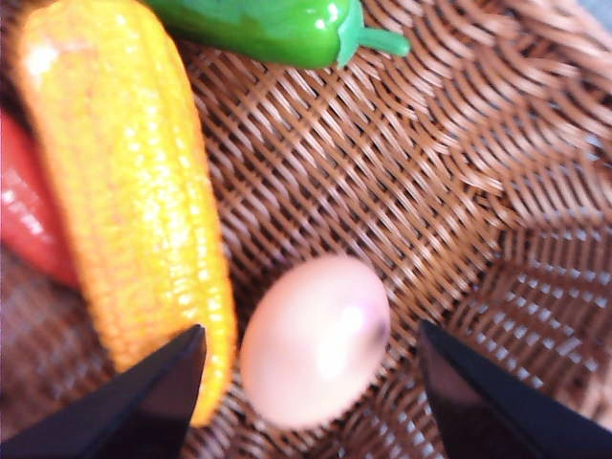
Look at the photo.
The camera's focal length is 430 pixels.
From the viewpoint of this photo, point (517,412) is 0.08 metres away.
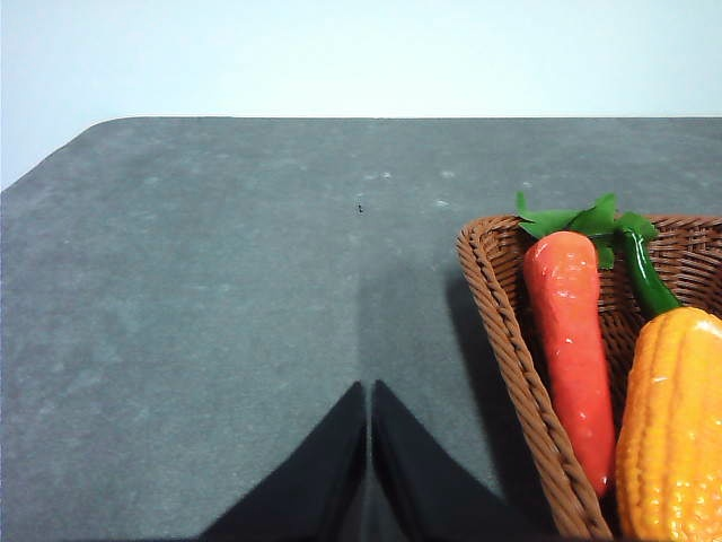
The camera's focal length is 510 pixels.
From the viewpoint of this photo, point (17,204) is 0.48 metres away.
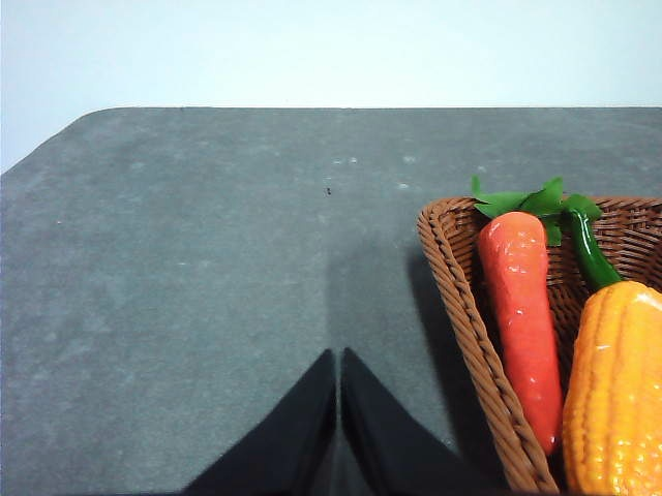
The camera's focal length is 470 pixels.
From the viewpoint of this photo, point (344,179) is 0.51 metres away.
